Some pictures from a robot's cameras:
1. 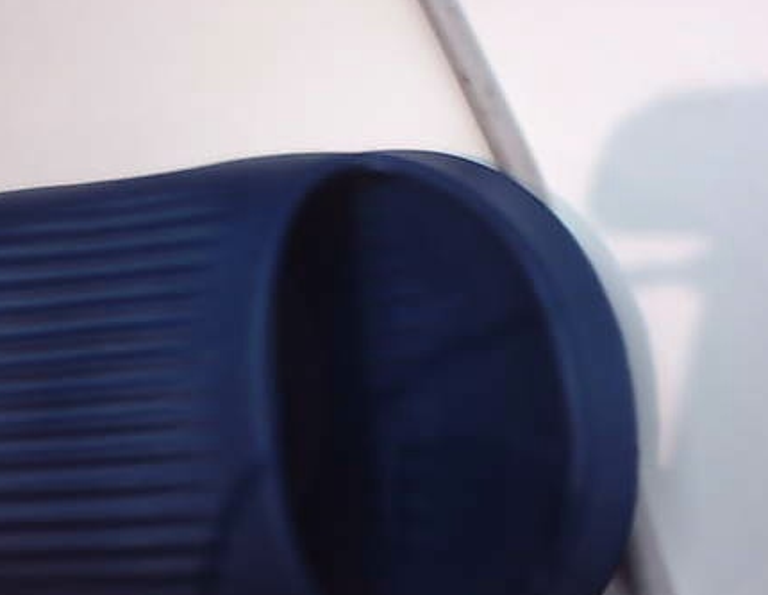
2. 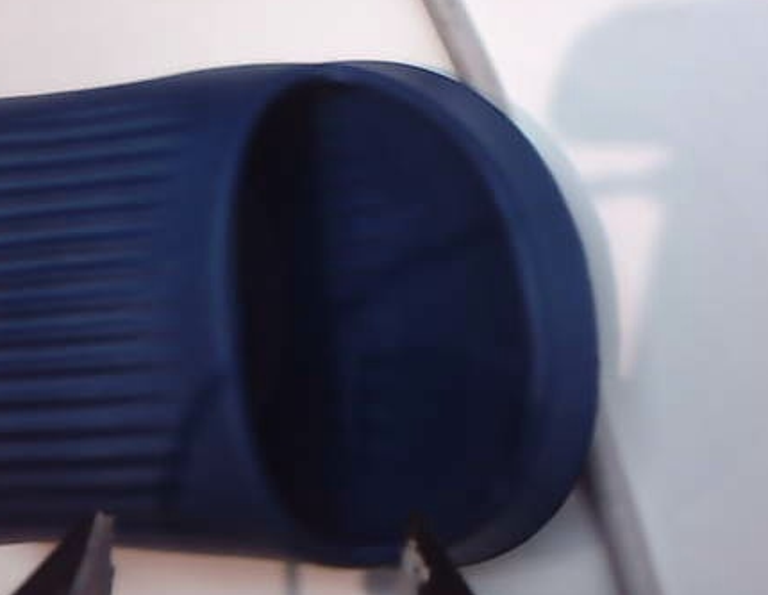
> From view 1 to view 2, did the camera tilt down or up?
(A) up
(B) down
B
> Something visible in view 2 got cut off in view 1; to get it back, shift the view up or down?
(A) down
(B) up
A
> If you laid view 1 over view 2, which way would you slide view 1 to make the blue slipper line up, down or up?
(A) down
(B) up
B
